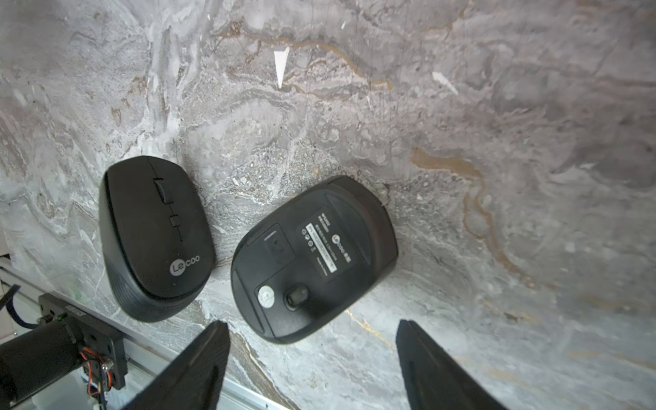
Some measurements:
> Panning a tight window horizontally from the logo black mouse at column 156, row 238 toward the overturned black mouse at column 314, row 258: is that a pan to the left or right?
Right.
> If the logo black mouse at column 156, row 238 were in the middle of the frame, which direction, right or left, would the camera turn to put the overturned black mouse at column 314, row 258 there instead?
Right.
